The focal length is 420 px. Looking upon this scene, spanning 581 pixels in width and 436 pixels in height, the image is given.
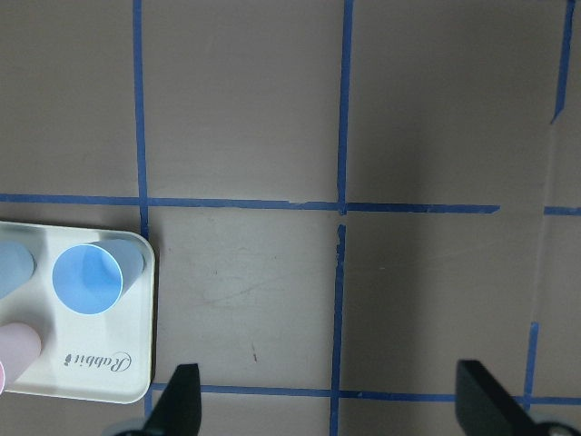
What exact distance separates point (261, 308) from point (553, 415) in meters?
0.393

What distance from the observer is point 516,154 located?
0.488 metres

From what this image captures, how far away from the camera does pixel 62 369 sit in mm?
544

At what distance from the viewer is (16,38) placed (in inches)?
19.29

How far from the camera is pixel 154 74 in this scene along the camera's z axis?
0.490 m

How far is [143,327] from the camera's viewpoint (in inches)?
20.95

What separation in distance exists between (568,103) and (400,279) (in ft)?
0.911

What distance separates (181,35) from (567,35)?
436mm

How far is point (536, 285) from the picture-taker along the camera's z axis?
50.9cm

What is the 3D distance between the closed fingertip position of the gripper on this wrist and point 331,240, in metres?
0.353

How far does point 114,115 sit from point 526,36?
1.574 ft

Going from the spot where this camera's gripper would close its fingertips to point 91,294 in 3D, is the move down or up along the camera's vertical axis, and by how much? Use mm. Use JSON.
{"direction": "down", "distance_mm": 28}

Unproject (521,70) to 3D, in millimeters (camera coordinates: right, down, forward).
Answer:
(258, -169, 475)

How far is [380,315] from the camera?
1.709 feet

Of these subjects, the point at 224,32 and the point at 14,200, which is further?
the point at 14,200

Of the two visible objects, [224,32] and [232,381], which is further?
[232,381]

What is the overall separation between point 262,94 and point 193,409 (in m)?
0.408

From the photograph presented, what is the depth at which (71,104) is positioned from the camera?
498mm

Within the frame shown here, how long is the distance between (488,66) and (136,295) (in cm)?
49.8

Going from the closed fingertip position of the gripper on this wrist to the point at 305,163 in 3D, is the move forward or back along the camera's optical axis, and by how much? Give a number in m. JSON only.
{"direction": "forward", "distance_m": 0.338}

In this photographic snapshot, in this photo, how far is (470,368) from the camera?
13.6 cm

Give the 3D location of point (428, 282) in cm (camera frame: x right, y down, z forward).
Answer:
(16.4, 7.6, 51.3)

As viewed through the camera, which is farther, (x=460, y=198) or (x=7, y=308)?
(x=7, y=308)

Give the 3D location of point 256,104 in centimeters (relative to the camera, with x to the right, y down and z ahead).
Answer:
(-4.3, -13.5, 49.1)

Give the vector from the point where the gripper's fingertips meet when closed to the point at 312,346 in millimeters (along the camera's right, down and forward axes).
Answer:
(12, 102, 369)
